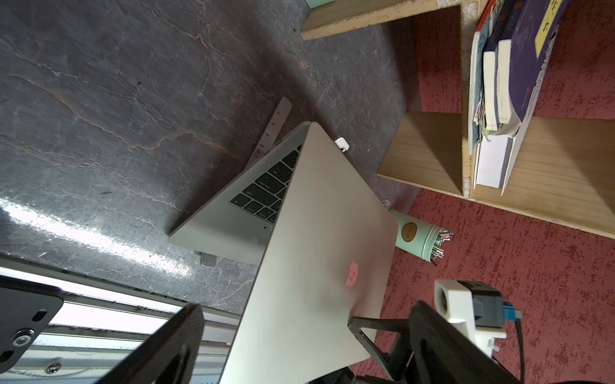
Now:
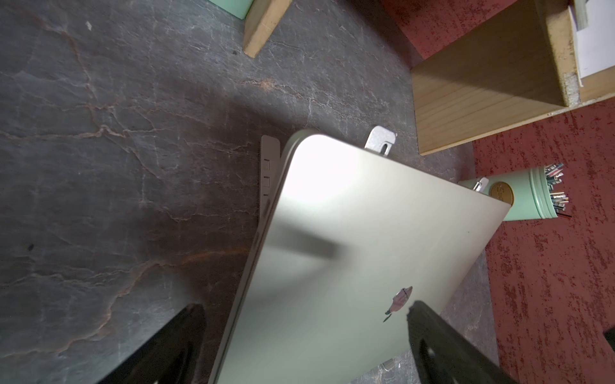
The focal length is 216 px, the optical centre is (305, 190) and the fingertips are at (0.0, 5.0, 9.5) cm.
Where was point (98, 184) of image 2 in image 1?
[182, 68]
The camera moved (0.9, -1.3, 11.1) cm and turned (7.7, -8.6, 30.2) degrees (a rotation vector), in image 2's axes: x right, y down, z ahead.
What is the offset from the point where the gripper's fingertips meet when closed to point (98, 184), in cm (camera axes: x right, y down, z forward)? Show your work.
Match in image 1: (182, 68)
Lens distortion: small
With the camera's turn undone = (182, 68) rotated by (-7.7, 8.6, -30.2) degrees = (194, 170)
Shift in x = 194 - 98 = 96 px
Pixels from centre = 194 - 305 = -111 px
Depth = (focal length × move right - pixels from centre × move ahead) / shift = (216 × 0.9 - (-111) × 11.1) / 96 = (194.4 - (-1232.1)) / 96 = 1426.5 / 96 = 14.9 cm
Right of the camera = (x - centre x) × depth / focal length = (98 - 305) × 14.9 / 216 = -14.3 cm
Down from the camera = (y - centre y) × depth / focal length = (184 - 190) × 14.9 / 216 = -0.4 cm
Offset = (right, down, depth) - fingertips = (-14.3, -0.4, 14.9) - (0.0, 5.0, 9.5) = (-14.3, -5.4, 5.4) cm
Between the fingers? no
